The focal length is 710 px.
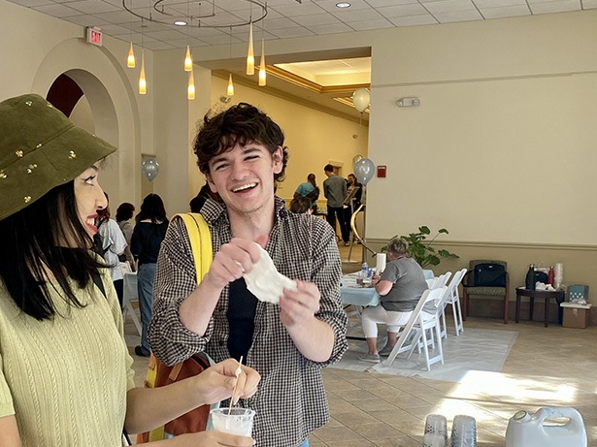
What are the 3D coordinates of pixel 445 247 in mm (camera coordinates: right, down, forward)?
(2052, 354, 10288)

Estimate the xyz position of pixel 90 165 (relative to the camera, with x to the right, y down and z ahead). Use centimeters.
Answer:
(-33, -9, 112)

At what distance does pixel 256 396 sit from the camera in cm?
157

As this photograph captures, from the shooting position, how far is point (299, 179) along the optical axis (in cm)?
1835

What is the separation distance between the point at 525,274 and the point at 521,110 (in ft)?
7.24

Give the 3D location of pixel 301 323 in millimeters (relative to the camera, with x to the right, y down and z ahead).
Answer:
(5, 209, 1482)

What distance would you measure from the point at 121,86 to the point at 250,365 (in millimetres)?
10148

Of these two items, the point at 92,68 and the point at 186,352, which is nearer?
the point at 186,352

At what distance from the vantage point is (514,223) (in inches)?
393

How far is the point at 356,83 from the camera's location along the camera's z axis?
16.2 m

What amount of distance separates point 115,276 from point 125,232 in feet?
8.32

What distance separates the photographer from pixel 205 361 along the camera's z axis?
1.51 m

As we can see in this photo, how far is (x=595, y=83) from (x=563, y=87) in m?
0.37

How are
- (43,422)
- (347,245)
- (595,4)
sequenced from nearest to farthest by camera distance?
1. (43,422)
2. (595,4)
3. (347,245)

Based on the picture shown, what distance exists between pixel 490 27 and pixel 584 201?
2631 mm

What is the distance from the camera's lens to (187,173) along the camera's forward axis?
11656 millimetres

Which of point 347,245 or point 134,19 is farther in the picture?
point 347,245

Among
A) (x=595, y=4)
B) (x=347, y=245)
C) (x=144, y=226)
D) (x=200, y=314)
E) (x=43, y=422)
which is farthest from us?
(x=347, y=245)

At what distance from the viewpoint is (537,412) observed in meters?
1.69

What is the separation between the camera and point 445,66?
402 inches

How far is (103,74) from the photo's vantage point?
1067cm

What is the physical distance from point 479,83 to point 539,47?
0.85 metres

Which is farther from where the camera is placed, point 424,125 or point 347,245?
point 347,245
